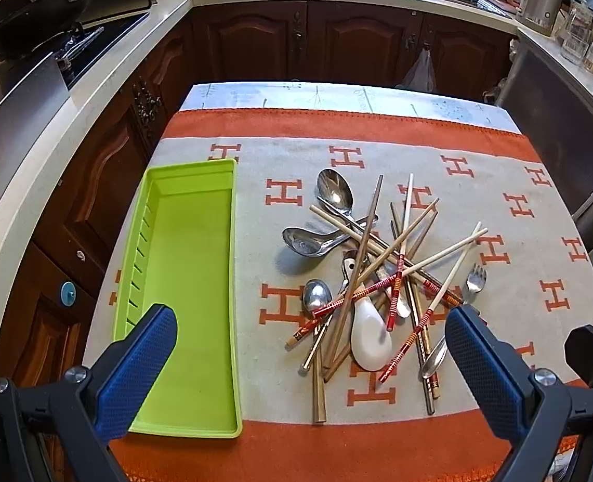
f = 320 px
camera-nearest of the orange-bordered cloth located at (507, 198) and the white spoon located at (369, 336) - The white spoon
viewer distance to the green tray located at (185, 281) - 0.332 m
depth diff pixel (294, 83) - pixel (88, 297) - 0.120 m
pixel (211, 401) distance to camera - 0.264 m
